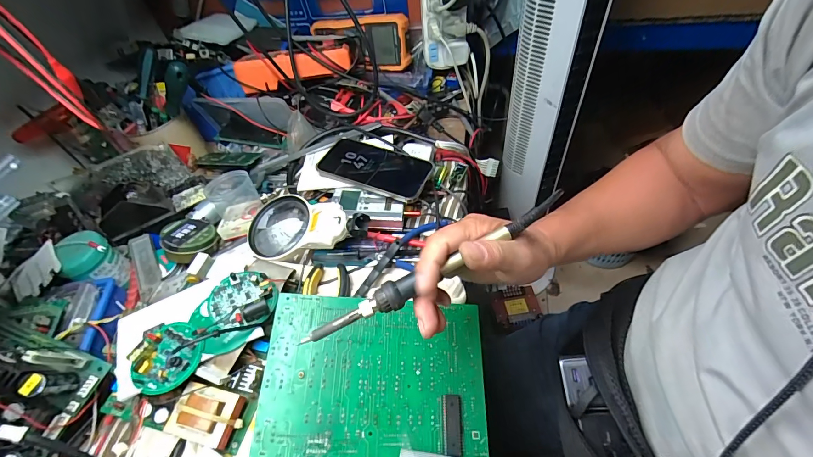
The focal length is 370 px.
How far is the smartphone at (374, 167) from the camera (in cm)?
53.3
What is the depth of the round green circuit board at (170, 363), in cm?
37.3
